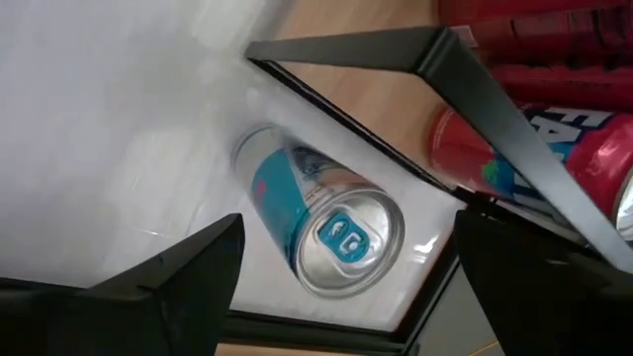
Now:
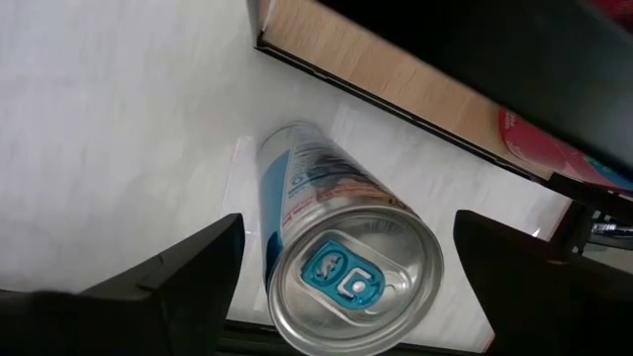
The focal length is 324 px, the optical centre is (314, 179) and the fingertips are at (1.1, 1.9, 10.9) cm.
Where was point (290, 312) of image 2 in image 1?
[306, 266]
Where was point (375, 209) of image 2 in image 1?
[366, 191]
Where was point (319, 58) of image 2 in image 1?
[308, 77]
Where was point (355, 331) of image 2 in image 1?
[345, 281]
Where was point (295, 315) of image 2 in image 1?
[309, 271]
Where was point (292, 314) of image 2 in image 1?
[307, 268]
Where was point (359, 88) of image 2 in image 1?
[333, 104]
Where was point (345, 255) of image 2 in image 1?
[348, 223]
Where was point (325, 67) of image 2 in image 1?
[311, 84]
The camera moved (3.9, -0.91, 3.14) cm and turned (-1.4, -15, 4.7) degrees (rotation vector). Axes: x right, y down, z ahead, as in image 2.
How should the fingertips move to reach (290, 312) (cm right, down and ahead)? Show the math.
In image 1: (306, 266)
Lens distortion: small
With the camera's turn undone = (306, 266) rotated by (1.4, 15, -4.7) degrees = (399, 257)
Shift in x = 399 − 290 = 109 px
Pixels from centre = 399 − 314 = 85 px
Depth = (focal length × move right − pixels from centre × move ahead) / shift = (324 × 3.9 − 85 × 3.14) / 109 = (1263.6 − 266.9) / 109 = 996.7 / 109 = 9.1 cm
Right of the camera = (x − centre x) × depth / focal length = (290 − 314) × 9.1 / 324 = -0.7 cm
Down from the camera = (y − centre y) × depth / focal length = (312 − 179) × 9.1 / 324 = 3.7 cm
From the fingertips = (right, down, depth) − fingertips = (-0.7, 3.7, 9.1) − (1.1, 1.9, 10.9) = (-1.8, 1.8, -1.8) cm
Between the fingers? maybe
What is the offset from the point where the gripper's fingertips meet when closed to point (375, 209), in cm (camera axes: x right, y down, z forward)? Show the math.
In image 1: (366, 191)
Lens distortion: small
With the camera's turn undone = (366, 191) rotated by (1.4, 15, -4.7) degrees = (459, 175)
Shift in x = 459 − 375 = 84 px
Pixels from centre = 459 − 314 = 145 px
Depth = (focal length × move right − pixels from centre × move ahead) / shift = (324 × 3.9 − 145 × 3.14) / 84 = (1263.6 − 455.3) / 84 = 808.3 / 84 = 9.6 cm
Right of the camera = (x − centre x) × depth / focal length = (375 − 314) × 9.6 / 324 = 1.8 cm
Down from the camera = (y − centre y) × depth / focal length = (209 − 179) × 9.6 / 324 = 0.9 cm
From the fingertips = (right, down, depth) − fingertips = (1.8, 0.9, 9.6) − (1.1, 1.9, 10.9) = (0.7, -1.0, -1.3) cm
Between the fingers? maybe
